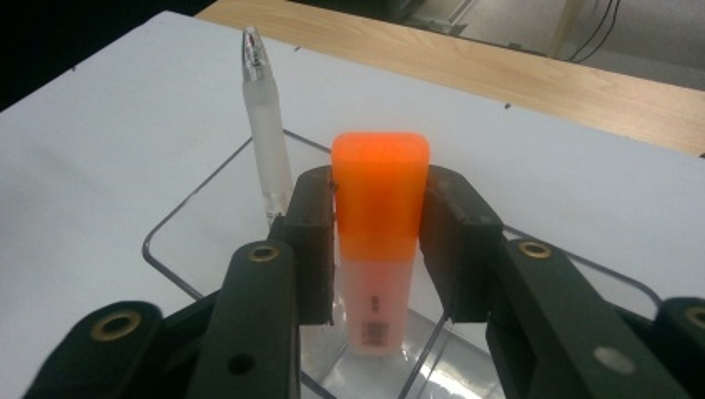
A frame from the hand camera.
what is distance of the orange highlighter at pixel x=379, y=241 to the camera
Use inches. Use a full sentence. The depth of the orange highlighter at pixel x=379, y=241 is 3.8 inches.
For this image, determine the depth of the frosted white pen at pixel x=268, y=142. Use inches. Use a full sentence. From the viewpoint of this photo, the frosted white pen at pixel x=268, y=142 is 4.8 inches away.
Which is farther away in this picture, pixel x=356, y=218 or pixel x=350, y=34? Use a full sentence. Of pixel x=356, y=218 and pixel x=350, y=34, the more distant from the viewpoint is pixel x=350, y=34.
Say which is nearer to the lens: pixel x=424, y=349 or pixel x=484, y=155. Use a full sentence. Comparing pixel x=424, y=349 with pixel x=484, y=155, the nearer to the camera is pixel x=424, y=349.
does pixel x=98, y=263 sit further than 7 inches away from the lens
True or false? true
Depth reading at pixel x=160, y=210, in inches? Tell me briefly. The z-distance from the camera to pixel x=160, y=210 is 9.7 inches.
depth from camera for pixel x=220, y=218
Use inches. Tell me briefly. Pixel x=220, y=218 sits 9.3 inches from the camera.
